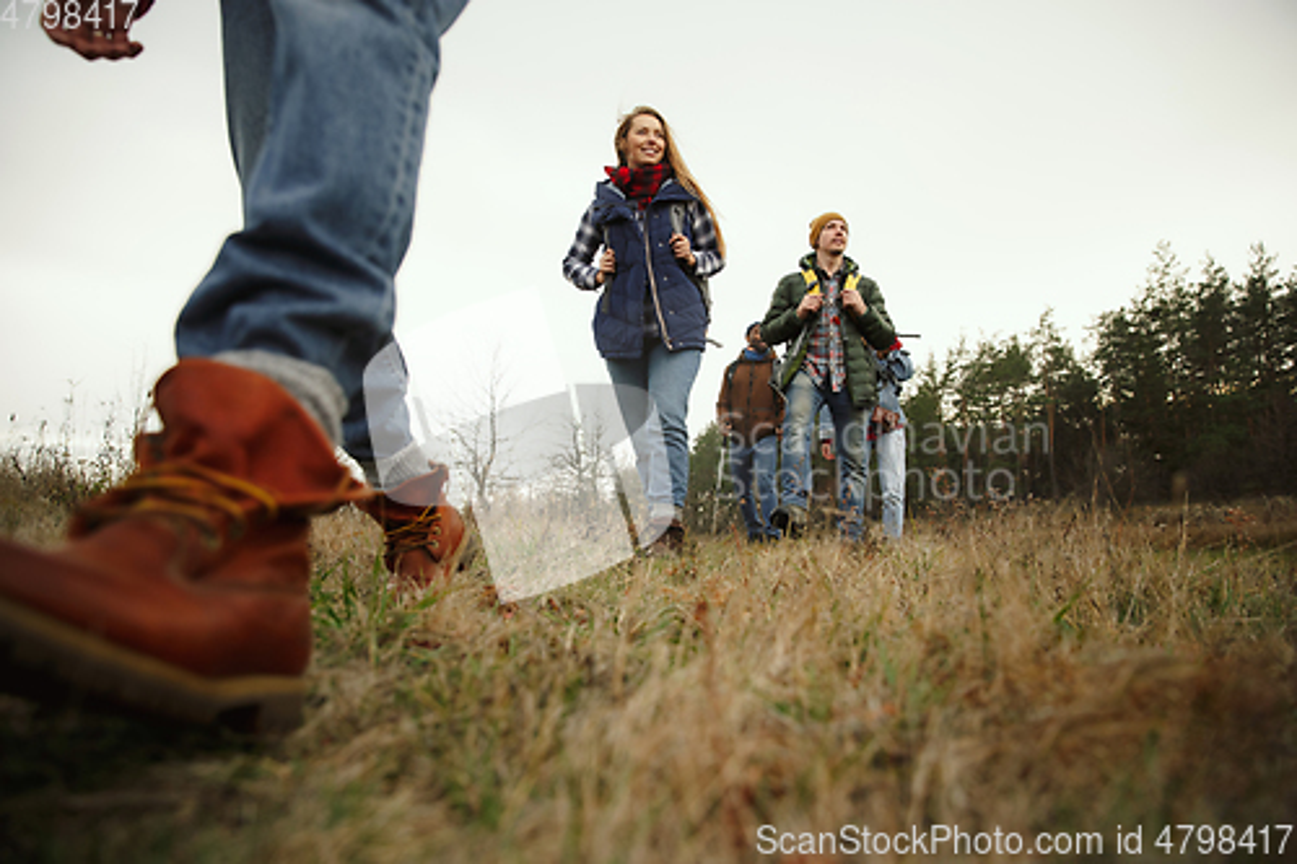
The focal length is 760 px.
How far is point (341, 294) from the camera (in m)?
0.928
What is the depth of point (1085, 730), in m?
0.837
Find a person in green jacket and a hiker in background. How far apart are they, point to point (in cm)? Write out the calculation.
Person in green jacket: pixel (826, 369), depth ~ 353.1 cm
Hiker in background: pixel (652, 304), depth ~ 275.2 cm
Offset in the image plane ~ 82.4 cm
Depth offset = 353.1 - 275.2 = 77.9 cm
Distance = sqrt(offset in the image plane**2 + depth offset**2) = sqrt(82.4**2 + 77.9**2) = 113.4 cm
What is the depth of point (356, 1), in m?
0.960
